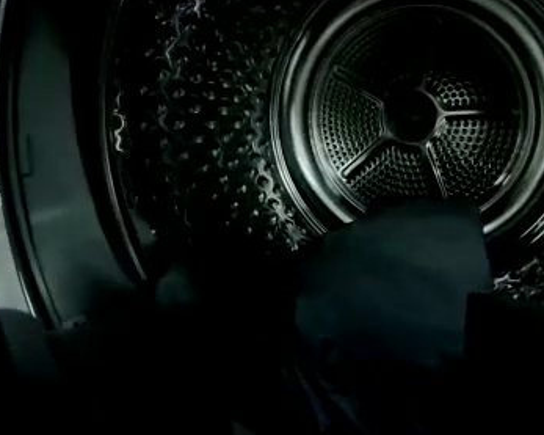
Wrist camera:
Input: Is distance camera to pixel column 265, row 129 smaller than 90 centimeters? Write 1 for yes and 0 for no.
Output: 1
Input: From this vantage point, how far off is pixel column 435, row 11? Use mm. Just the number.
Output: 230
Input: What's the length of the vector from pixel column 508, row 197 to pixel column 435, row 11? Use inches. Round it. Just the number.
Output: 13
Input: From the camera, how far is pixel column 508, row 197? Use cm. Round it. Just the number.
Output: 25
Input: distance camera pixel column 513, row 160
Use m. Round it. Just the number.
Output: 0.23
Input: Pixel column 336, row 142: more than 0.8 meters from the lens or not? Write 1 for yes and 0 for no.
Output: 0
